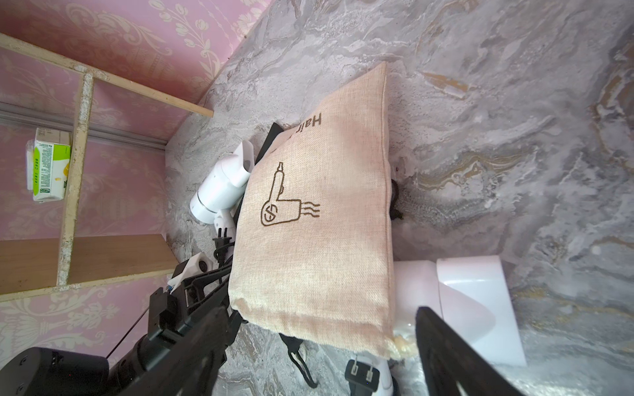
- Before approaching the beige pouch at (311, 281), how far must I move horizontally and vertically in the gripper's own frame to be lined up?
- Left: 0.6 cm / down: 5.3 cm.
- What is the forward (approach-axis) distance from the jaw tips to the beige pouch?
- Approximately 7.1 cm.
